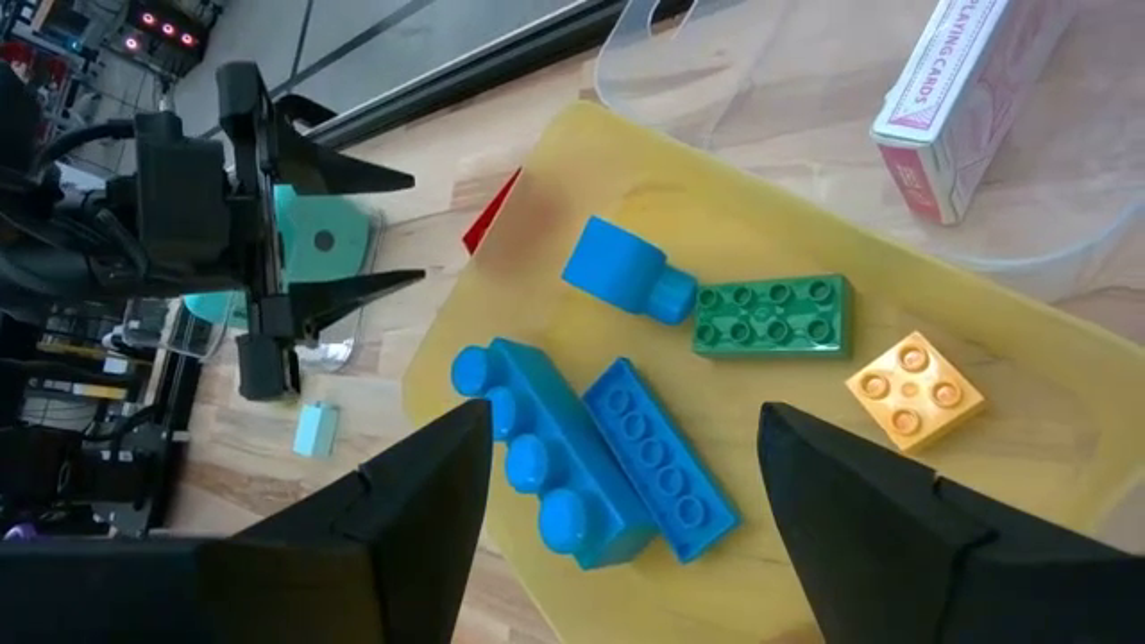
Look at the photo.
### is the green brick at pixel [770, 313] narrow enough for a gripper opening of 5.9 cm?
yep

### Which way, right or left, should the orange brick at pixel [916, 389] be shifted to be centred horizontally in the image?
left

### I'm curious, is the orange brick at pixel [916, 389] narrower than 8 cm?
yep

